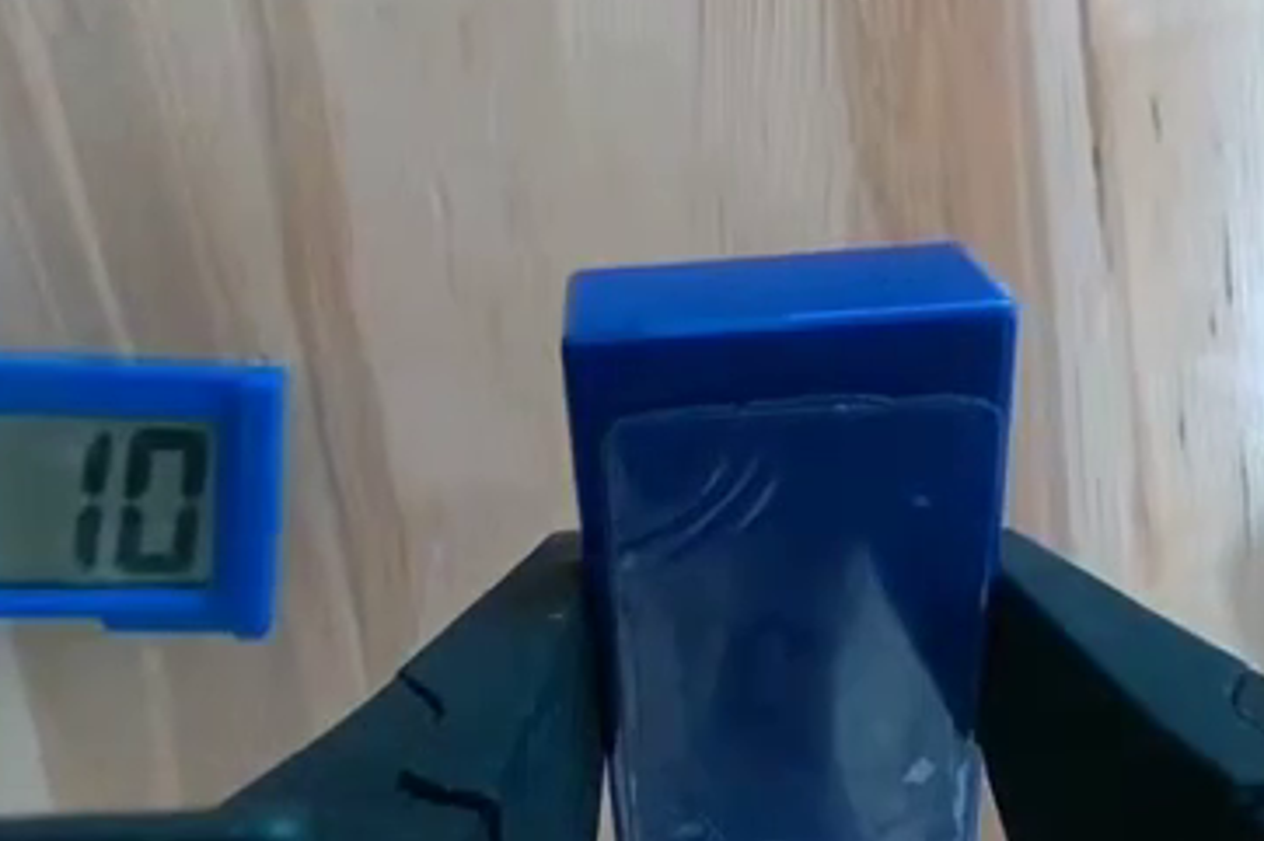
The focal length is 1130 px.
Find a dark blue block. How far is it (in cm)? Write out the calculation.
Location: (787, 382)
Edges: (599, 595), (993, 564)
Apparent size = sqrt((993 - 599)^2 + (595 - 564)^2) = 395 px
Actual size ≈ 3.1 cm
Distance from the camera = focal length * actual size / apparent size = 1130 * 3.1 / 395 = 8.9 cm
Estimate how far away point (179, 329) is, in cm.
15.1
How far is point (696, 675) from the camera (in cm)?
9.0
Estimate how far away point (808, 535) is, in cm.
8.6
